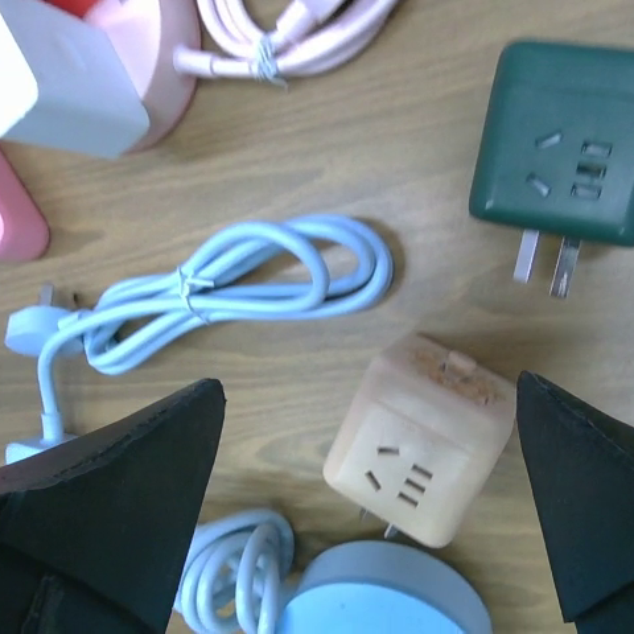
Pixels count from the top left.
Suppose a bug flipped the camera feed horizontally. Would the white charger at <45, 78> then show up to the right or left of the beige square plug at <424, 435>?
right

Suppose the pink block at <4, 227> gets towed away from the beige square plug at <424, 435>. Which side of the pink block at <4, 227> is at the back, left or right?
right

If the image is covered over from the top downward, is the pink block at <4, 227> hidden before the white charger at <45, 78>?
no

